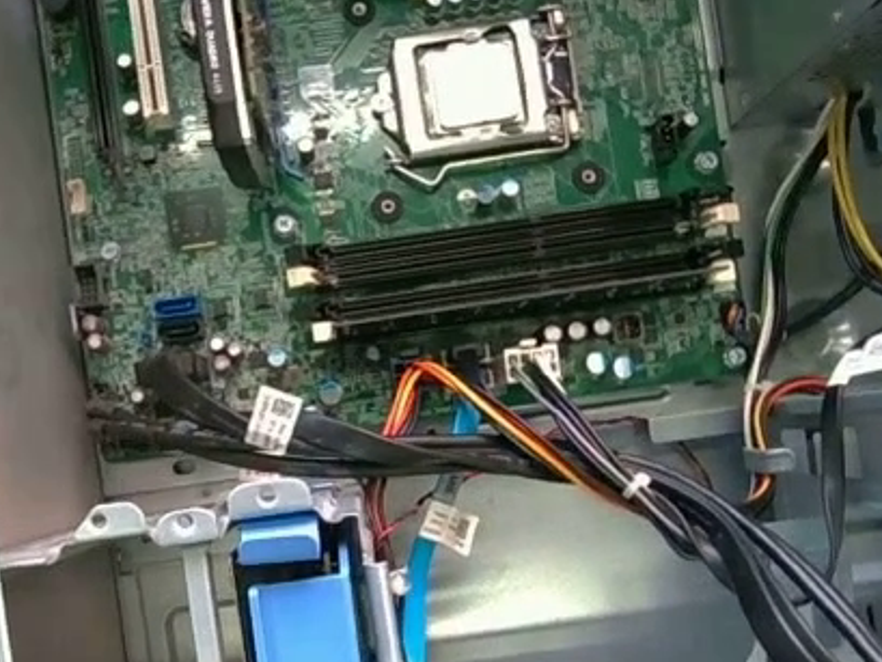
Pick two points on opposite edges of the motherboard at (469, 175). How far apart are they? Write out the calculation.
Real size: about 24.8 cm
Endpoints: (61, 175), (725, 175)
Size in pixels = 725 - 61 = 664 px
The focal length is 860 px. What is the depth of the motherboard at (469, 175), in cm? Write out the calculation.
Depth = focal length * real size / size in pixels = 860 * 24.8 / 664 = 32.1 cm
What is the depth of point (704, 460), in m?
0.326
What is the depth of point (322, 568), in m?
0.186
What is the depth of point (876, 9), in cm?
23.5
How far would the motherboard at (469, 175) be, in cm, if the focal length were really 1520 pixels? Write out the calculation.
Depth = focal length * real size / size in pixels = 1520 * 24.8 / 664 = 56.8 cm
